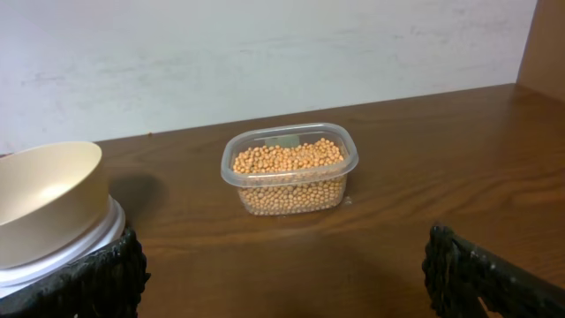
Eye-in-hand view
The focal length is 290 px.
Tell me the distance between the camera and the spot at column 131, row 140. In millimetres, please. Just the number.
Answer: 618
How far into the scene is the spot at column 369, row 186, counting from the camera? In millimetres, please. Just the number.
Answer: 380
So how far is the spot at column 18, row 176 from the spot at column 531, row 51? In millimetres, please. Just the number.
Answer: 891
What's the distance to the spot at column 149, row 177 from the camera position? In millimetres, please. Just the number.
Answer: 477
Which lies at a shorter distance from the camera: the spot at column 258, row 252 or the spot at column 269, row 294?
Answer: spot at column 269, row 294
checking depth order, the spot at column 18, row 176 or the spot at column 531, row 51 nearer the camera?
Answer: spot at column 18, row 176
